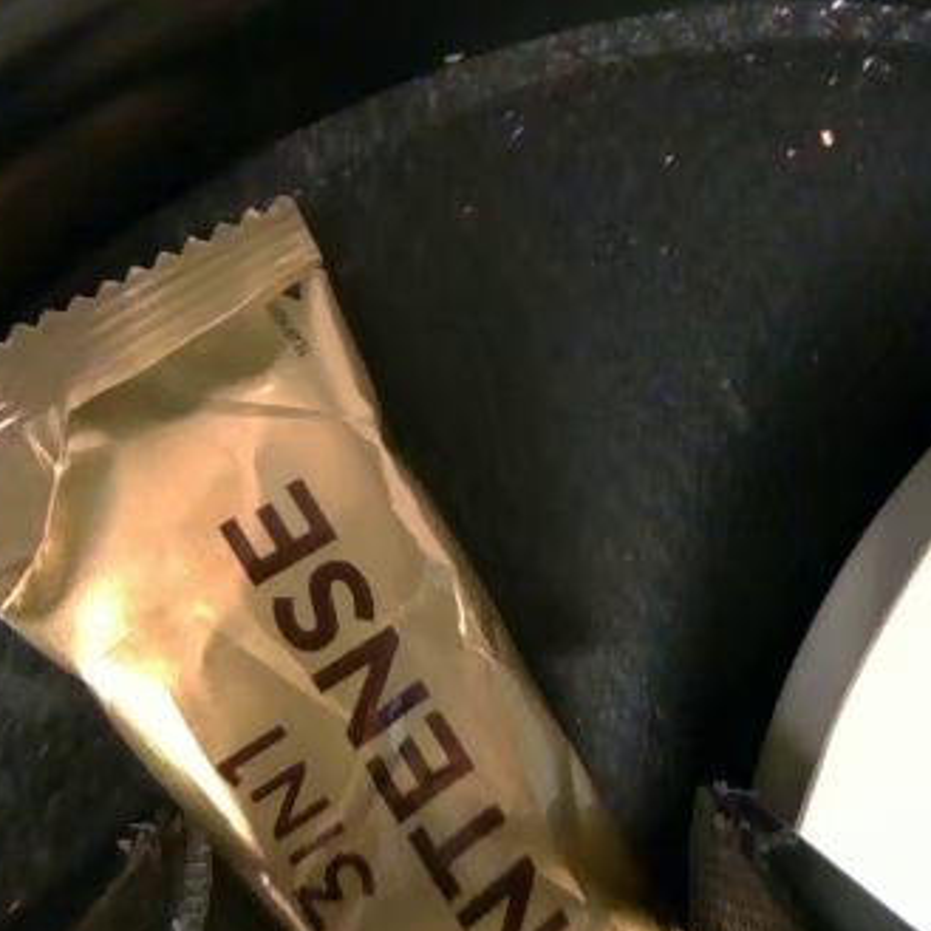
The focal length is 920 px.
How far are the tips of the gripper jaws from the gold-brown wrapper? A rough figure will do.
Approximately 48 mm.
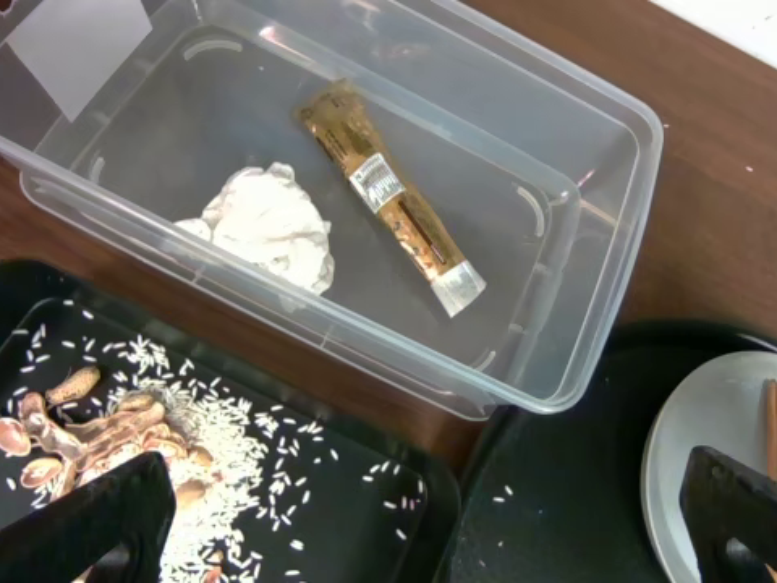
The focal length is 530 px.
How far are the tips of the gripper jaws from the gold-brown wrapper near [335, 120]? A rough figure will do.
Approximately 289 mm.
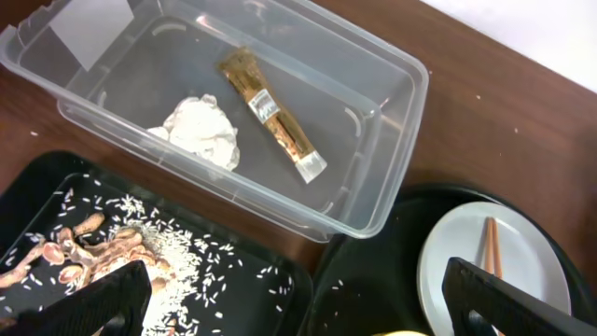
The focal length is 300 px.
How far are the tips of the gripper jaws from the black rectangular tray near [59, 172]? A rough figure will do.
Approximately 293 mm.
